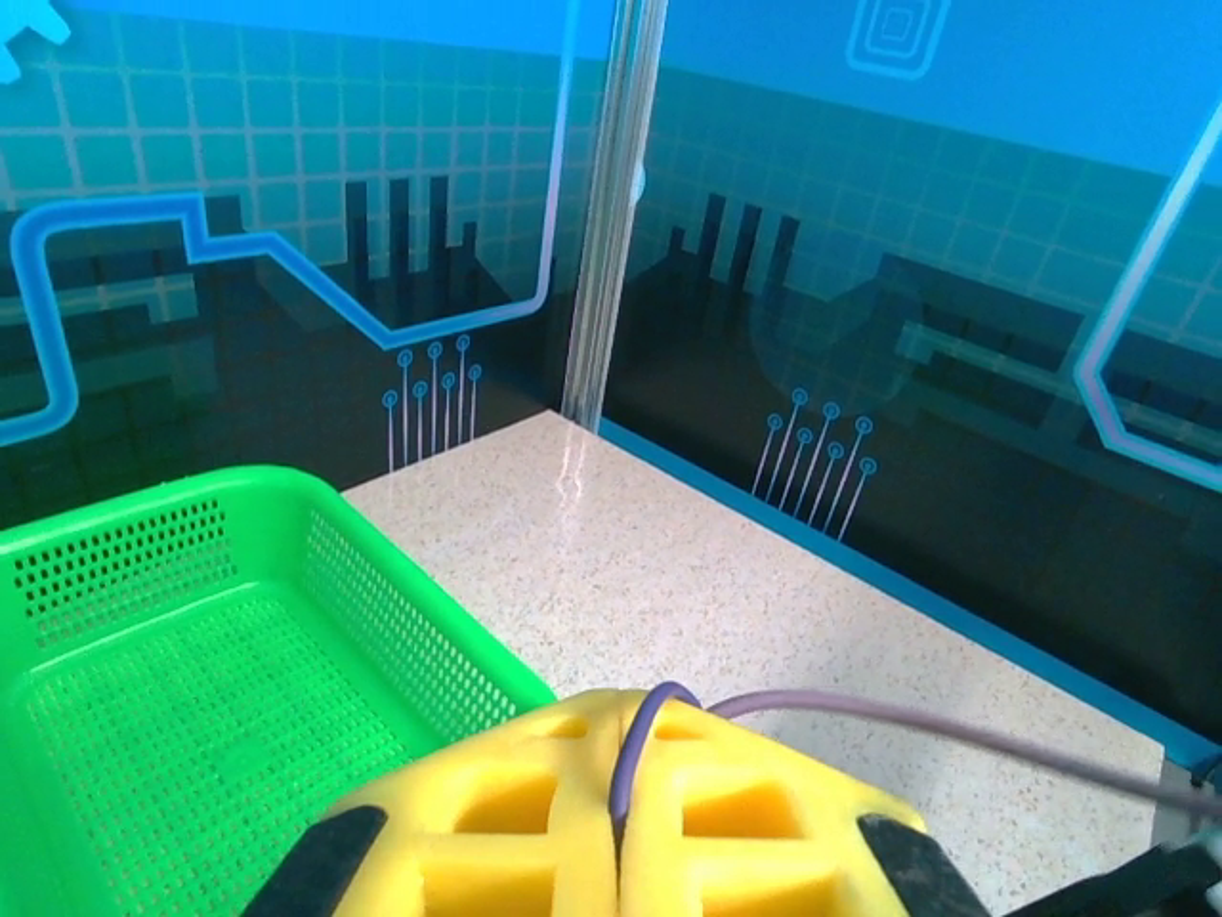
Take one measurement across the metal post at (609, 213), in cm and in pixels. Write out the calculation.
True size ≈ 5.4 cm
Endpoints: (586, 210), (633, 217)
Size in the image = √((633 − 586)² + (217 − 210)²) = 48 px
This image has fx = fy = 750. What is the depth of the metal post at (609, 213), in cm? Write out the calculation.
Distance = focal length × true size ÷ size in the image = 750 × 5.4 ÷ 48 = 84.4 cm
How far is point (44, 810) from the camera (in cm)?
42.1
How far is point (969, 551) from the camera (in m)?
0.711
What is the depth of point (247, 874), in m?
0.412
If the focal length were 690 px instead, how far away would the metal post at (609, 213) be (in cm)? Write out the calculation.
Distance = focal length × true size ÷ size in the image = 690 × 5.4 ÷ 48 = 77.6 cm
